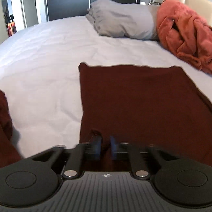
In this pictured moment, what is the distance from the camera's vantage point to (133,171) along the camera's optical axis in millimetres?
61

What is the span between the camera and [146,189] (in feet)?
0.151

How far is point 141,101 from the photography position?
24.7 centimetres

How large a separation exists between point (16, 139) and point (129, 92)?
0.259 meters

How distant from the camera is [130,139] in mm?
192

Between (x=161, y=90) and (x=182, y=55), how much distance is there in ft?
1.007

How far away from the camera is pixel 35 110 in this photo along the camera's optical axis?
0.233 m

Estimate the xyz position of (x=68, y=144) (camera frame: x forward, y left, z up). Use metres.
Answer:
(0.190, 0.063, -0.064)

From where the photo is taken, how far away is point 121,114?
223 mm

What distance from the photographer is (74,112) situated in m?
0.233

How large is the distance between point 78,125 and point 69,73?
169 millimetres

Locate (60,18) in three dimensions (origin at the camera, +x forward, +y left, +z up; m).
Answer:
(1.753, 0.869, 1.657)

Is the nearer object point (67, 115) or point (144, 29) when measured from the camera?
point (67, 115)

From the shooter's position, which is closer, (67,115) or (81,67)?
(67,115)

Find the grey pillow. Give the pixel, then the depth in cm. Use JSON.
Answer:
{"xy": [122, 22], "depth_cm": 55.2}

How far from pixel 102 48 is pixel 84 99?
29.5 cm

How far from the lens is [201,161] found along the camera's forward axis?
0.527 feet

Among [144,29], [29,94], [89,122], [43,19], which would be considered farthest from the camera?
[43,19]
